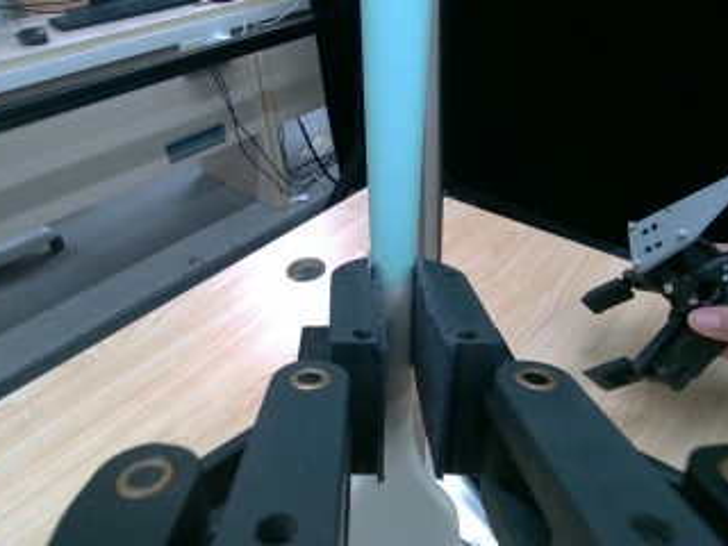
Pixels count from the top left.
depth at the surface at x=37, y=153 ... 121.8 centimetres
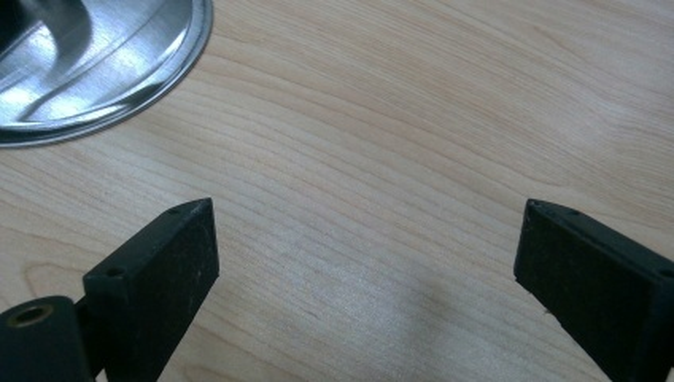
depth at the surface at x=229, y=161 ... 13.8 centimetres
